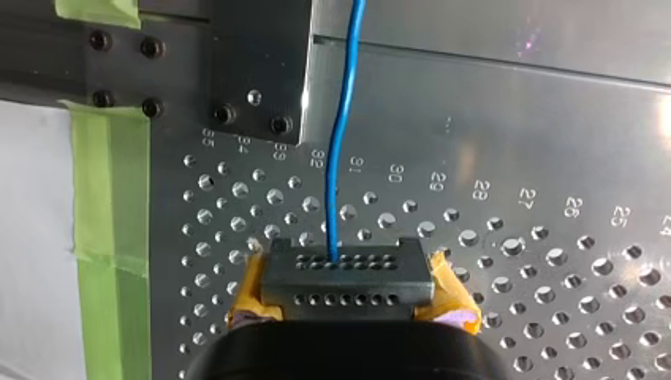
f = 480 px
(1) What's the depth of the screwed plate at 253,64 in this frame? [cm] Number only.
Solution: 23
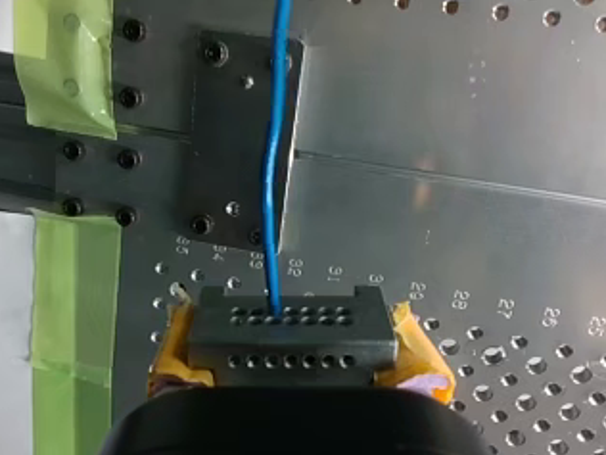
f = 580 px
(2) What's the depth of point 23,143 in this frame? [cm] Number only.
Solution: 30
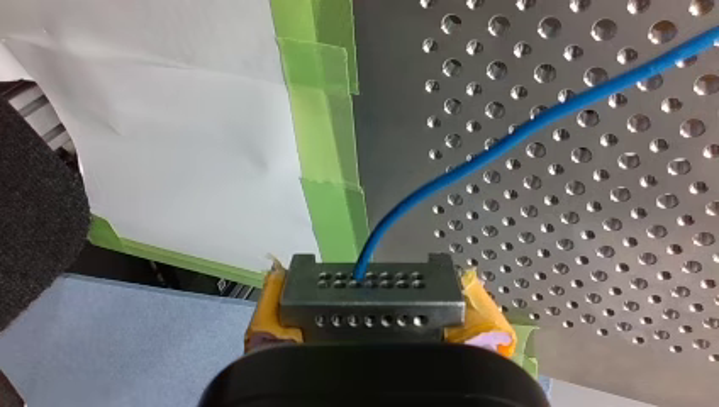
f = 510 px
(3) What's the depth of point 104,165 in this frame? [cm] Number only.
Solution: 44
